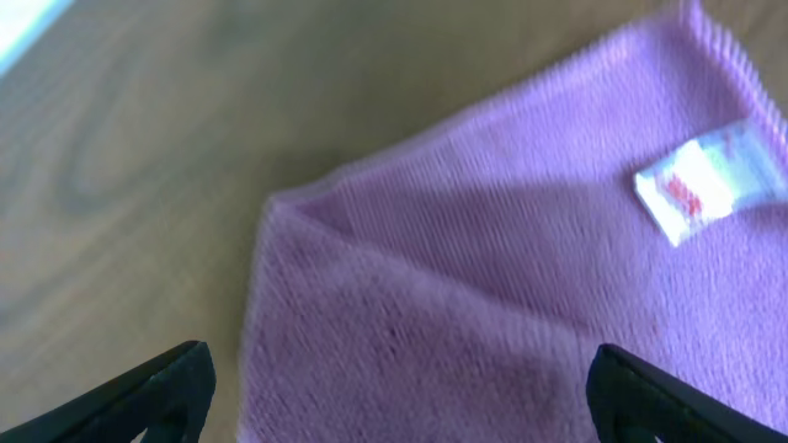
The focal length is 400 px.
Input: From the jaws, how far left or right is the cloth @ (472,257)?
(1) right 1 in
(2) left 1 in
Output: 1
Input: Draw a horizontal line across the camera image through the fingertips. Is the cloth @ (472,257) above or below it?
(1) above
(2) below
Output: 1
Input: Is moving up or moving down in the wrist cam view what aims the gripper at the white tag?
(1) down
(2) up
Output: 2
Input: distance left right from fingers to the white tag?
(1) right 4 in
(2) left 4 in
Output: 1
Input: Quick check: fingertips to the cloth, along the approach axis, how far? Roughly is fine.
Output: 2 in
